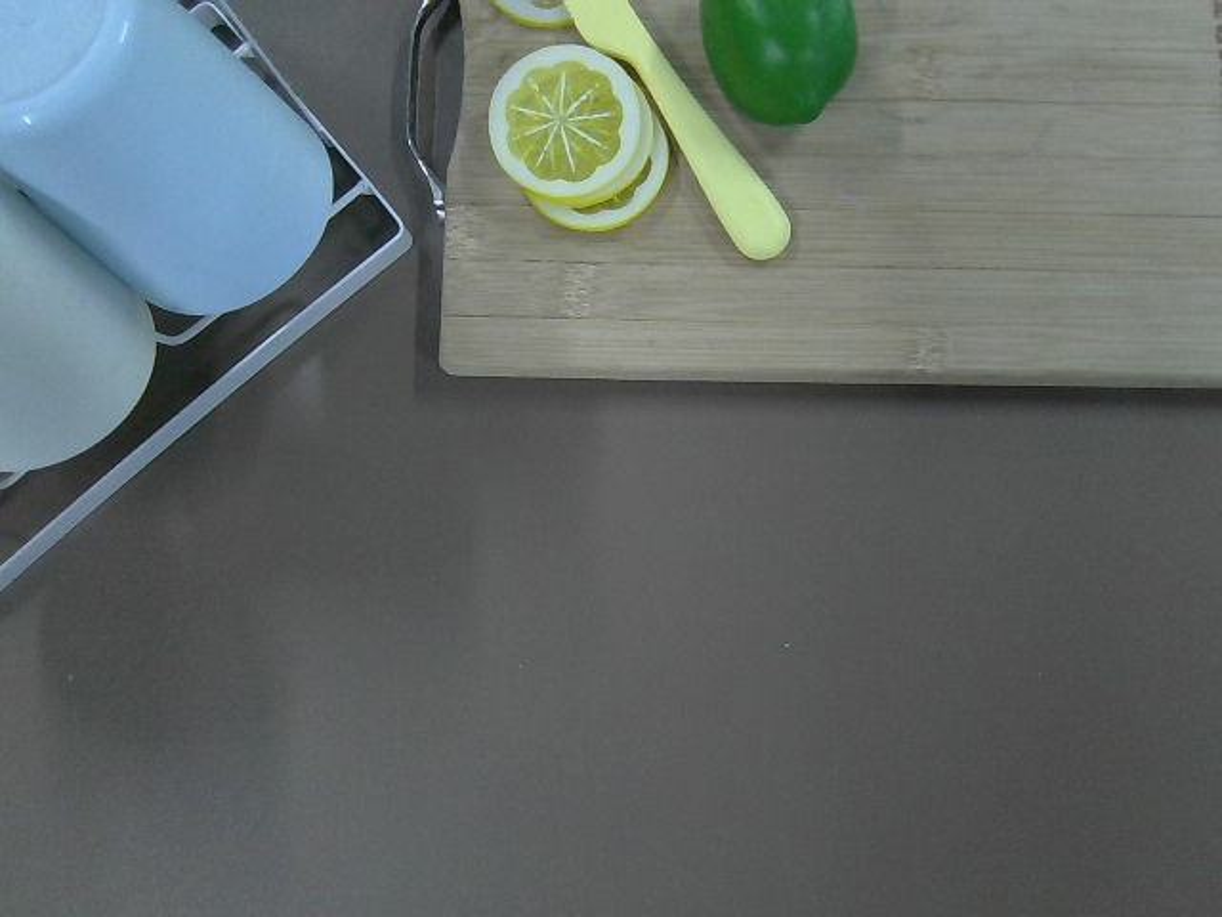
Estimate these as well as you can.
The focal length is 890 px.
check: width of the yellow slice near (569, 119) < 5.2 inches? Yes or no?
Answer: yes
